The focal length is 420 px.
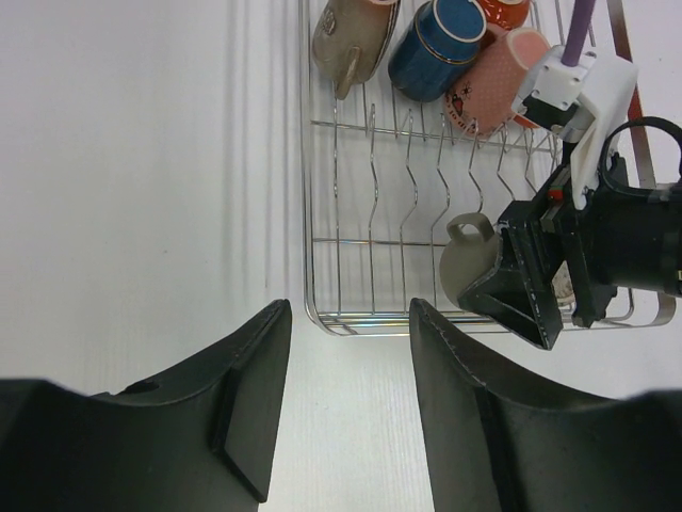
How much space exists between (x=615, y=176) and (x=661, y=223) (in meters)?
0.040

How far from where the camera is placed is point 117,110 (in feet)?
1.145

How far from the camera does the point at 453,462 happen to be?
0.288ft

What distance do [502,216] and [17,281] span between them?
1.117ft

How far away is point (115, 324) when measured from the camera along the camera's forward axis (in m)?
0.318

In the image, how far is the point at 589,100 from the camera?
189mm

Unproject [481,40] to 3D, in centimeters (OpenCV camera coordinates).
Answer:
(11.3, -18.2, 34.6)

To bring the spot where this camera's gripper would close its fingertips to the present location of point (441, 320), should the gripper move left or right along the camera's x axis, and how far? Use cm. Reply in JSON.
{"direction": "right", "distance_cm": 2.7}

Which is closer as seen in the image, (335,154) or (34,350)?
(34,350)

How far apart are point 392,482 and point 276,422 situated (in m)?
0.280

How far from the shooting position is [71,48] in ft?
1.142

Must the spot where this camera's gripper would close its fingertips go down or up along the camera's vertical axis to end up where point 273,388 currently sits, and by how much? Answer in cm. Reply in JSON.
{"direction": "down", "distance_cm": 1.9}

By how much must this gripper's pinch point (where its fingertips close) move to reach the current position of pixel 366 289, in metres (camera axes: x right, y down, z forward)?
(0.017, 0.011, 0.233)

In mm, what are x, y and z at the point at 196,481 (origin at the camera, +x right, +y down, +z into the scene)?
(-24, 36, 66)

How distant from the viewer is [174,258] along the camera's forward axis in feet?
1.112

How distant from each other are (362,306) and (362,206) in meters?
0.094

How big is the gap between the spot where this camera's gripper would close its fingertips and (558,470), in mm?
102

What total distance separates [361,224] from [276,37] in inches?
7.91

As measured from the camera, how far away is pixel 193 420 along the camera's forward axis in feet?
0.200

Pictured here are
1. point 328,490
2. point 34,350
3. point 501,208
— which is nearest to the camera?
point 34,350

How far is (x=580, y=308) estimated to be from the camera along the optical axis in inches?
9.70

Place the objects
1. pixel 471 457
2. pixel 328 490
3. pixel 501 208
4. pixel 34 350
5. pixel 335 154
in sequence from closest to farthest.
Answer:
pixel 471 457 < pixel 34 350 < pixel 328 490 < pixel 335 154 < pixel 501 208

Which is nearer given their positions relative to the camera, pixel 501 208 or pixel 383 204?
pixel 383 204

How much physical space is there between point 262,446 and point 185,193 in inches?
11.40

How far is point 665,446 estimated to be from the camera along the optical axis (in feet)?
0.110

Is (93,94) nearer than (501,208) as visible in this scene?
Yes

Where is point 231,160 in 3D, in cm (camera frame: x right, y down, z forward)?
(-10.2, -8.5, 36.8)
